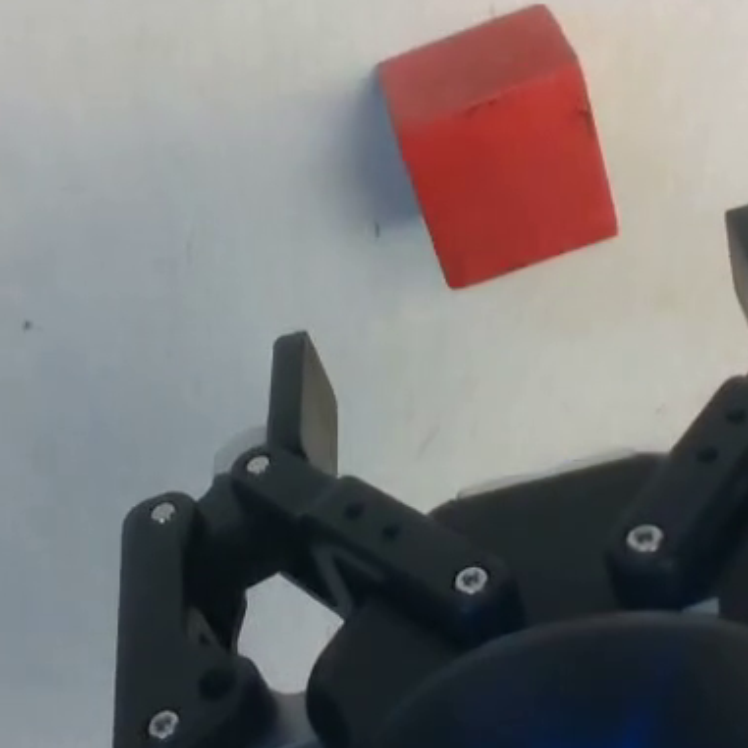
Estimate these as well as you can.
the red block at x=491, y=110 tip-to-tip length:
6.7 cm.
object width the red block at x=491, y=110:
4.6 cm.
estimated depth of the red block at x=491, y=110:
28.8 cm.
